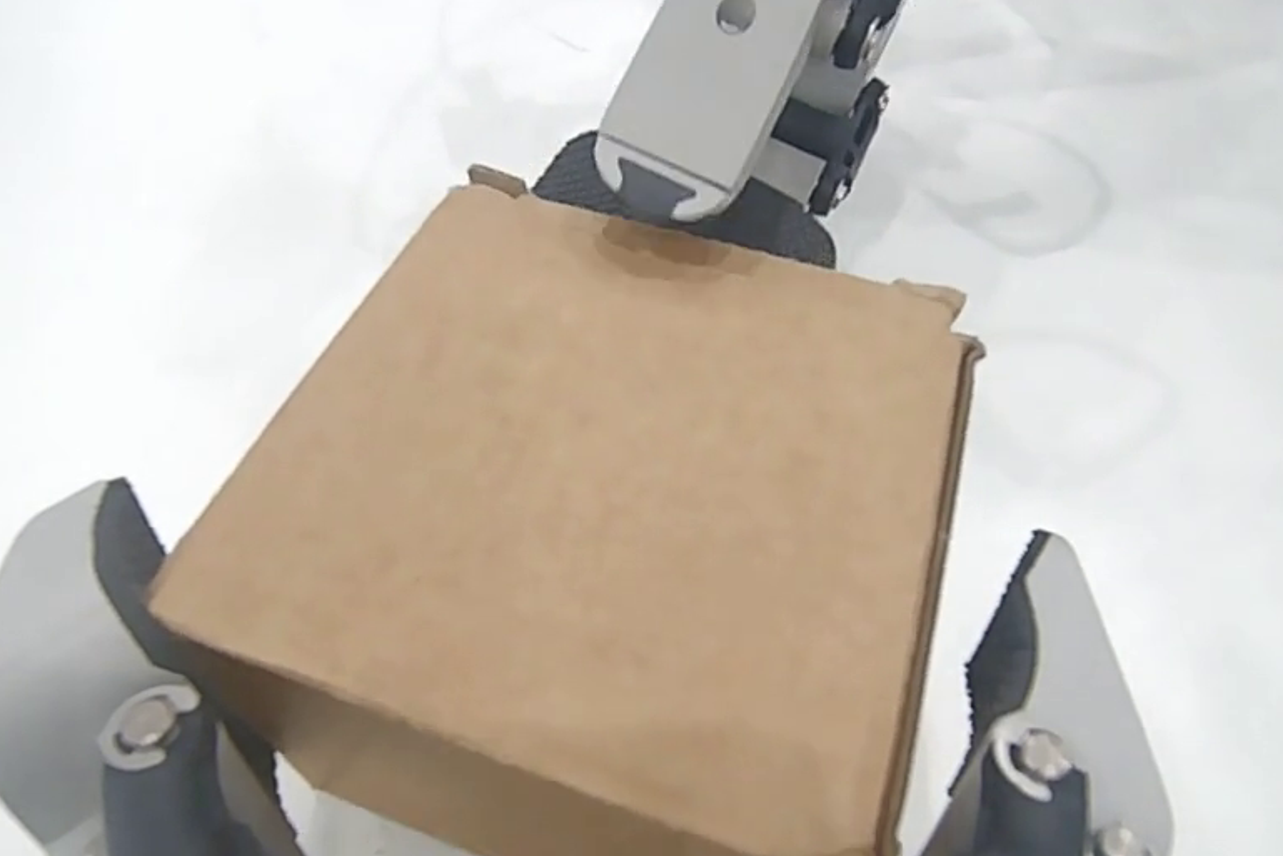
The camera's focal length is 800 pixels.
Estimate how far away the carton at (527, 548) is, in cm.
9.5
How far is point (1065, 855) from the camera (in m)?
0.072
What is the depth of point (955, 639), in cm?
17.8
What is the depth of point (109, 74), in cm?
26.6
